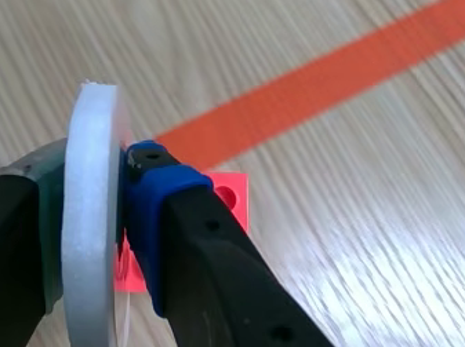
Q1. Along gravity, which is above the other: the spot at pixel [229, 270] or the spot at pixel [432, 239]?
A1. the spot at pixel [229, 270]

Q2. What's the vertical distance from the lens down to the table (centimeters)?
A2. 19.1 cm

